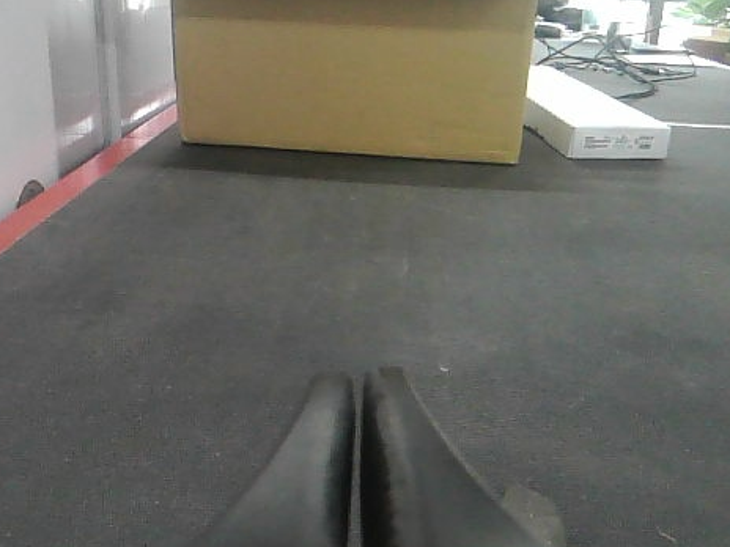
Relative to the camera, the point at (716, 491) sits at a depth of 16.0 in.
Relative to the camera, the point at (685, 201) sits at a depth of 34.6 in.
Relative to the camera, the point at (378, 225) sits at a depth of 30.2 in.
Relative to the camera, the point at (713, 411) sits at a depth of 18.7 in.
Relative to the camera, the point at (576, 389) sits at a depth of 19.3 in.
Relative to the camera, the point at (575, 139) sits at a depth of 40.7 in.
